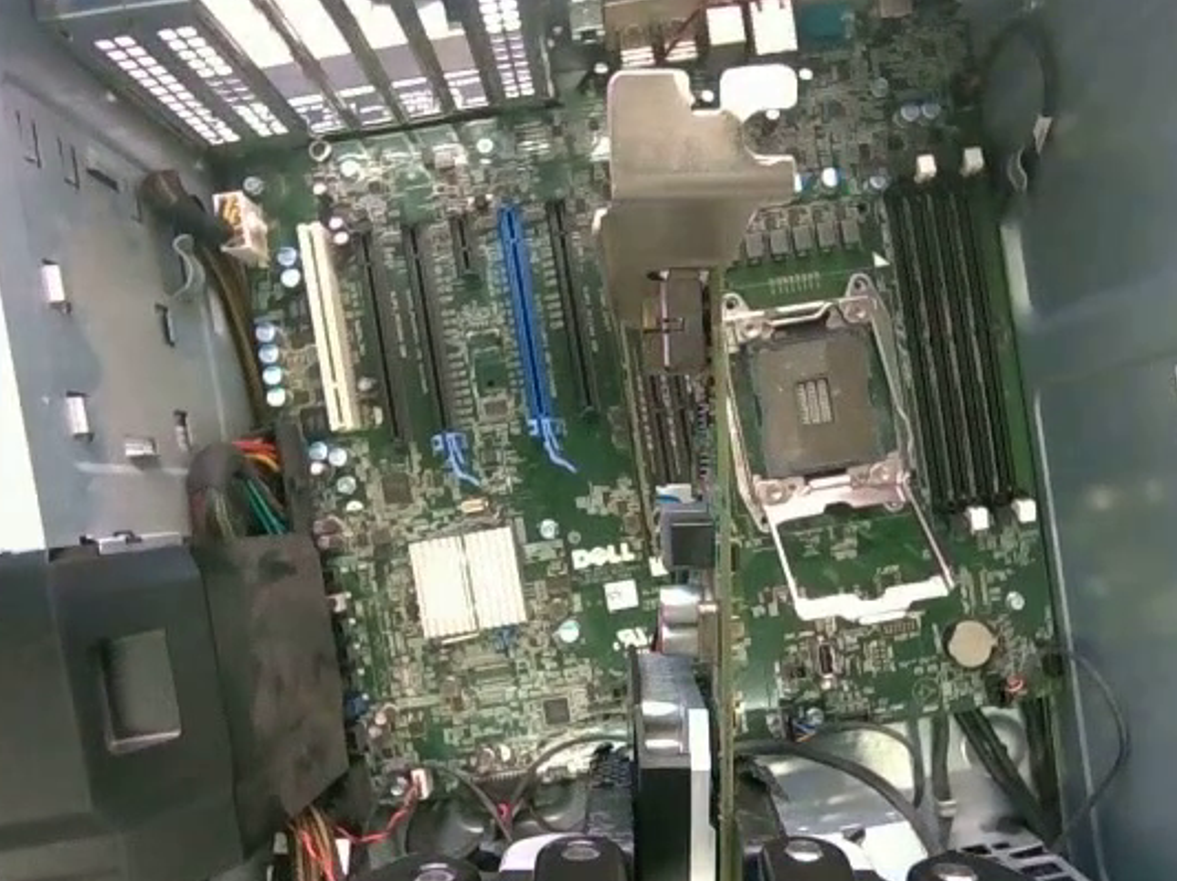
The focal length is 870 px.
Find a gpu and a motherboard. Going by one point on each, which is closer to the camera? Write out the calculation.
Gpu: pixel (672, 800), depth ≈ 12.8 cm
Motherboard: pixel (504, 577), depth ≈ 36.6 cm
Depths: 12.8 < 36.6
Closer: gpu
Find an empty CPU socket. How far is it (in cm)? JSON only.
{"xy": [826, 391], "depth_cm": 37.4}
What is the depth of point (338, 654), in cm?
37.3
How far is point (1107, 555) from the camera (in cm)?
33.2
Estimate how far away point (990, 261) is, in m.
0.374
